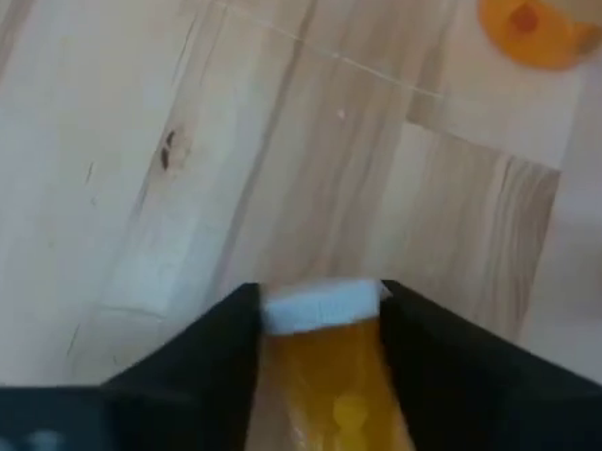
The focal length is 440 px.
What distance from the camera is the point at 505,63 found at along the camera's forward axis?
12.1 cm

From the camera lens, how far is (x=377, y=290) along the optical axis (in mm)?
107

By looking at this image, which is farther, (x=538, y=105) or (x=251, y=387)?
(x=538, y=105)

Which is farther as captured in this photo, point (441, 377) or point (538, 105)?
point (538, 105)

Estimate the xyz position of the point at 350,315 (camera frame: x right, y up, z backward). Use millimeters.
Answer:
(11, -19, -95)

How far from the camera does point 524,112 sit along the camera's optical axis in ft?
0.392

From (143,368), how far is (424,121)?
9.2 cm

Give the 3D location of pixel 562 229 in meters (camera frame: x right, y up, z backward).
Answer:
(0.067, -0.001, -0.115)

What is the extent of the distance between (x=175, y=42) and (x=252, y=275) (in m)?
0.067

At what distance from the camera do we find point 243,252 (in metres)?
0.111

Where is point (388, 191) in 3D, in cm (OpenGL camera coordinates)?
(2.2, 0.9, -11.5)

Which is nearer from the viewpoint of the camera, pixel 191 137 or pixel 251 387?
pixel 251 387

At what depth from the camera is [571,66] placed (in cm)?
12.0

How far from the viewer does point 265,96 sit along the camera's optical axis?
0.117 m

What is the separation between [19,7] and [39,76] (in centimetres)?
2.2

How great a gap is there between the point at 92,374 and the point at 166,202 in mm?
47

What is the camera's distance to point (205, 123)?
115 mm

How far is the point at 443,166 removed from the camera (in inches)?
4.58

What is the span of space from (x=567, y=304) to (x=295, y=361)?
0.230 feet

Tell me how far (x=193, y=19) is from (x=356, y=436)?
115 mm

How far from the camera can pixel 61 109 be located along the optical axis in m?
0.114
